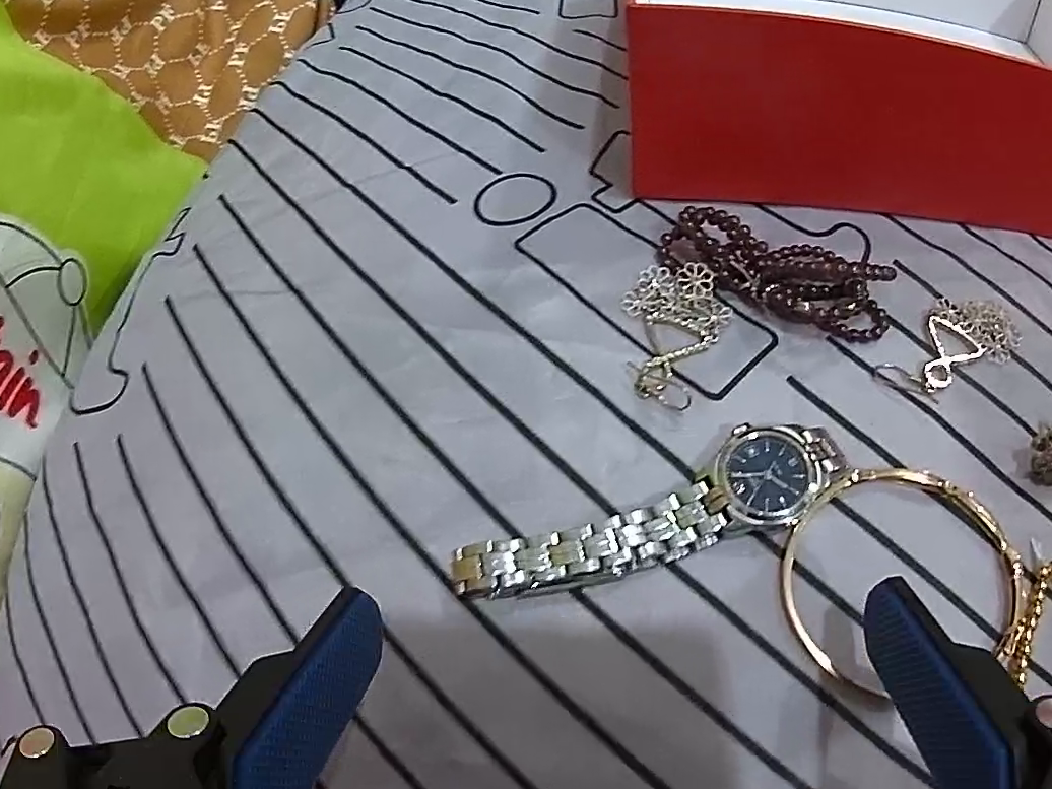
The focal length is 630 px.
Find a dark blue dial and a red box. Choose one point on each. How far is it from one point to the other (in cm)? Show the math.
Dark blue dial: at (767, 469), depth ≈ 13.7 cm
Red box: at (840, 53), depth ≈ 13.4 cm
Offset across the image ≈ 10.7 cm
Depth offset = 13.7 − 13.4 = 0.3 cm
Total distance = √(offset across the image² + depth offset²) = √(10.7² + 0.3²) = 10.7 cm
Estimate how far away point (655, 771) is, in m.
0.11
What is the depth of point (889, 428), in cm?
14.7
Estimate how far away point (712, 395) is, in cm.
15.3
